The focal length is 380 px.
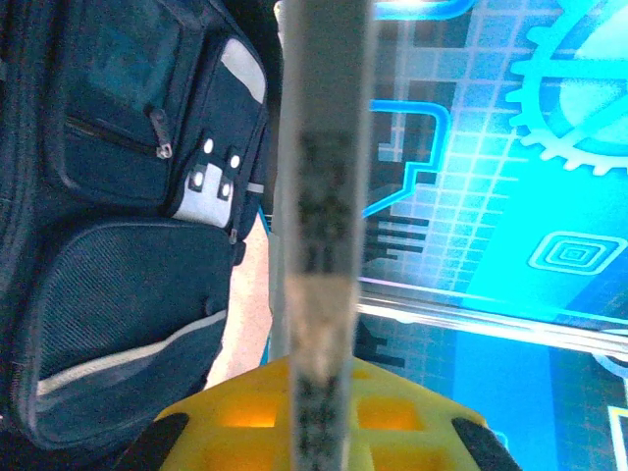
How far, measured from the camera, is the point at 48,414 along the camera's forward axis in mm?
232

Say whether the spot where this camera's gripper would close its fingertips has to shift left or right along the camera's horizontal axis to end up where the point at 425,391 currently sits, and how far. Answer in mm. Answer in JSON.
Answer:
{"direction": "right", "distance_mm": 20}

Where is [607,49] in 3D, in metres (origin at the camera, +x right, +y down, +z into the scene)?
(0.288, -0.181, 0.370)

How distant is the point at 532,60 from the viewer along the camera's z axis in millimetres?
394

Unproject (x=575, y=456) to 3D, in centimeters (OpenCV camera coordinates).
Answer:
(50.0, 42.4, 72.3)

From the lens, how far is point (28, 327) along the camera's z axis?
20.9cm

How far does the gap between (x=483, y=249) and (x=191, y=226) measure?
0.530m

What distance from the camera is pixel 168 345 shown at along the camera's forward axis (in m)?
0.334

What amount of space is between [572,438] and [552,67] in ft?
2.347

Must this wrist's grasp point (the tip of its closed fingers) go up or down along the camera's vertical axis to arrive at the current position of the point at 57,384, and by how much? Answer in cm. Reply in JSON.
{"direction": "down", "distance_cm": 5.7}

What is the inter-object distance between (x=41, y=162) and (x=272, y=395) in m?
0.203

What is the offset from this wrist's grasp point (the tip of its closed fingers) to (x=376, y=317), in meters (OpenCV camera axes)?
(0.148, 0.163, 0.824)

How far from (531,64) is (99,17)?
15.70 inches

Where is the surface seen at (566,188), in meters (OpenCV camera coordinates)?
(0.349, -0.064, 0.522)

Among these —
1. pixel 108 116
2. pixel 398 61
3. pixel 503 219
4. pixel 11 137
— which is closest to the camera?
pixel 11 137

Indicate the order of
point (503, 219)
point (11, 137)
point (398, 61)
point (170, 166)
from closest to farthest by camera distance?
point (11, 137), point (170, 166), point (398, 61), point (503, 219)

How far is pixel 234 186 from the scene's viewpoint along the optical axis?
0.439 meters

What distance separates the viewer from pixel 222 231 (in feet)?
1.372

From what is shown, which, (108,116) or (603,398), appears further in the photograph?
(603,398)

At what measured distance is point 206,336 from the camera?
399mm

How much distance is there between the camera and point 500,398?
2.592ft

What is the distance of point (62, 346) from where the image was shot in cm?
23.4

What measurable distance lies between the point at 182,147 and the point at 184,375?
21.6cm

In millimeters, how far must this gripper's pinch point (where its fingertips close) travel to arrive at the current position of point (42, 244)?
197

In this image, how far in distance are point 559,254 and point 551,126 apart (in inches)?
11.14

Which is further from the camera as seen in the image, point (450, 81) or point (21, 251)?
point (450, 81)
